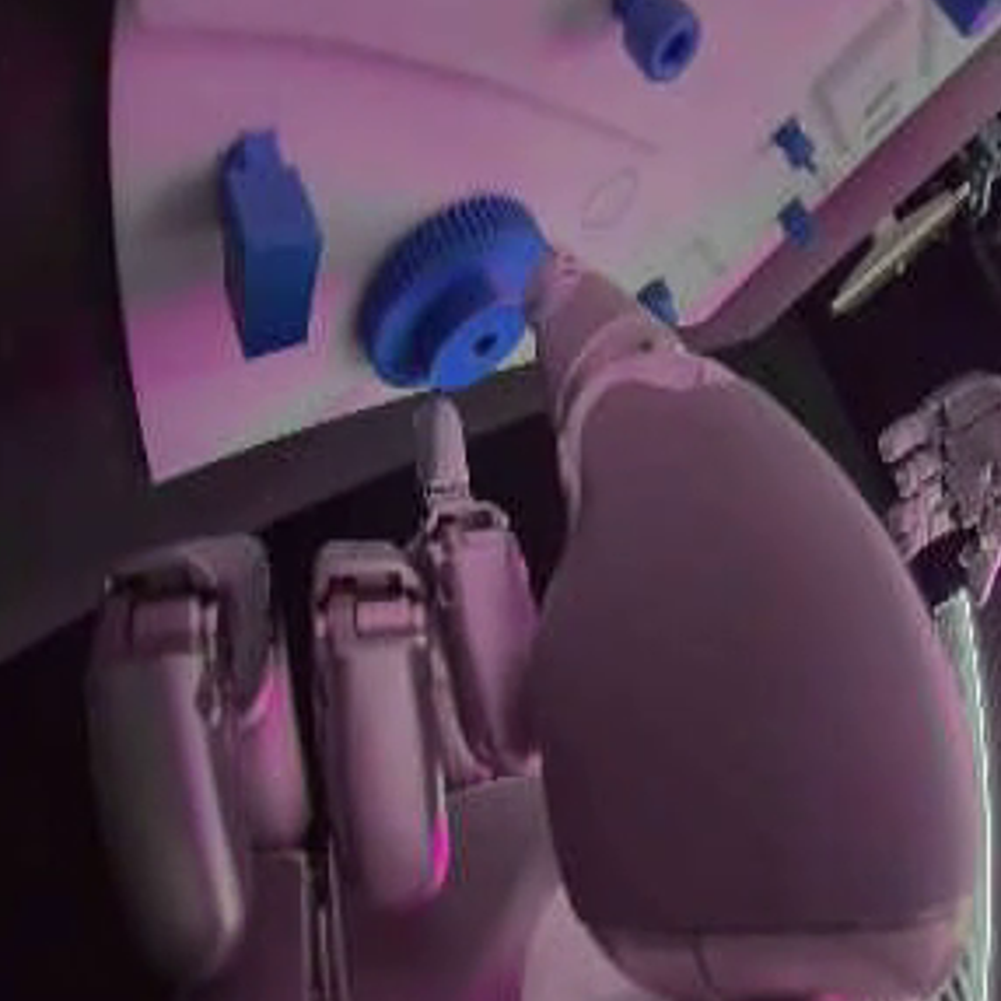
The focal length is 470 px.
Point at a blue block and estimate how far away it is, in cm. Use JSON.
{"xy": [274, 243], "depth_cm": 5.7}
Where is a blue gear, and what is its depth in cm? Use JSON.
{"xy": [442, 306], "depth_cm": 11.9}
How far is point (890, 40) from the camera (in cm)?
13.6
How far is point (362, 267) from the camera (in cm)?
10.8
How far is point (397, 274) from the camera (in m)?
0.11
